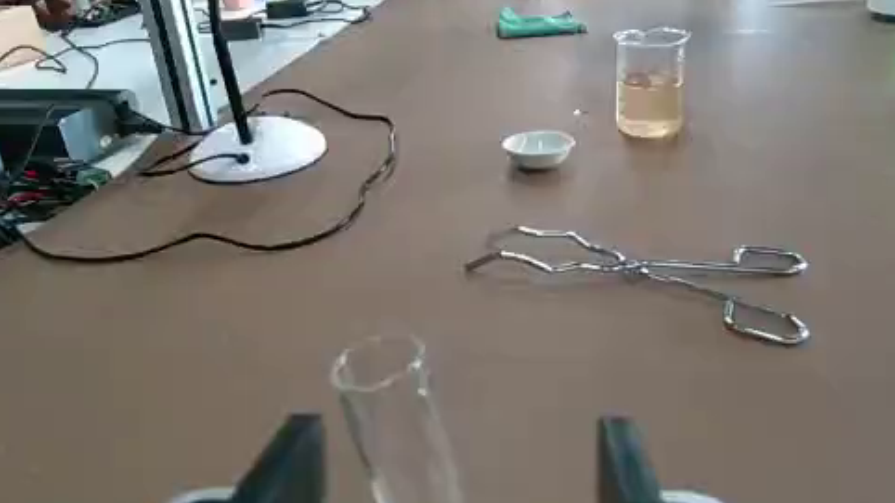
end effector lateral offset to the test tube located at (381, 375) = 13 millimetres to the left.
